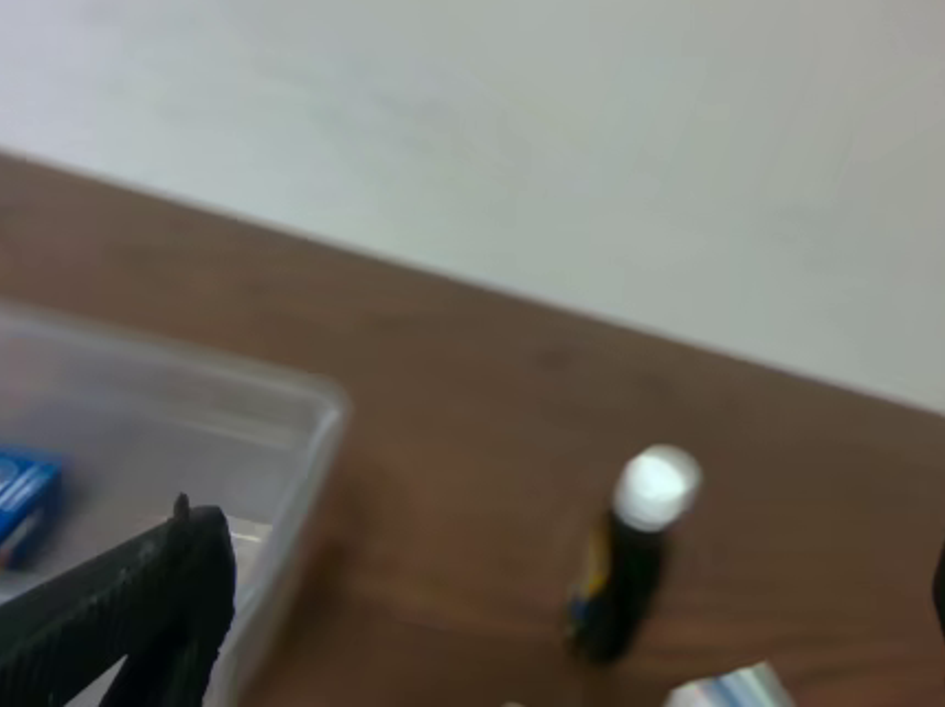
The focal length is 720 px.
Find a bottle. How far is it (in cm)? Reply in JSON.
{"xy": [612, 598], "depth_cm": 33.9}
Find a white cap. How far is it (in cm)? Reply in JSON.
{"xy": [660, 479], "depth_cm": 32.1}
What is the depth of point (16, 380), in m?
0.322
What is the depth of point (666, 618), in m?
0.401
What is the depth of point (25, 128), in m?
0.588
